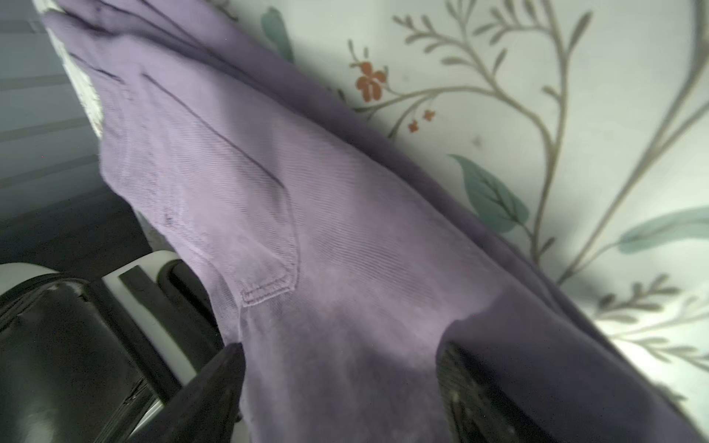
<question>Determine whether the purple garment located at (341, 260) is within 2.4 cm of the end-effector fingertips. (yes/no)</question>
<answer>No</answer>
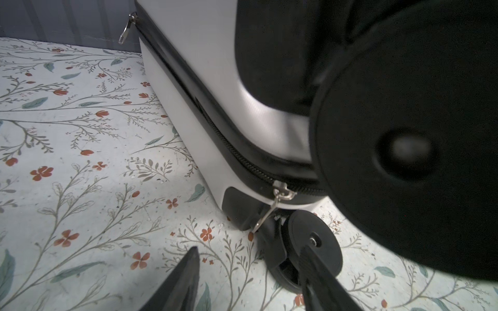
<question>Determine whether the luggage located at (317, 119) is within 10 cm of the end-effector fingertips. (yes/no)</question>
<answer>Yes</answer>
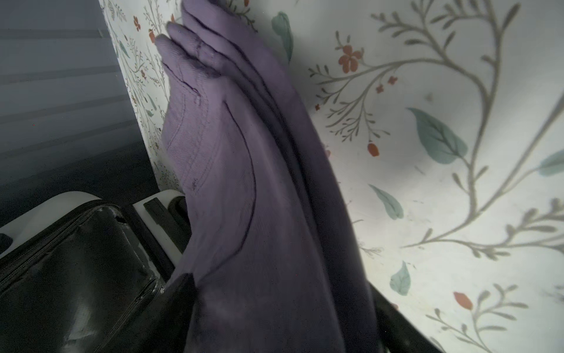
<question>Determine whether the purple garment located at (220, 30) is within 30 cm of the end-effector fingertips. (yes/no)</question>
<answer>Yes</answer>
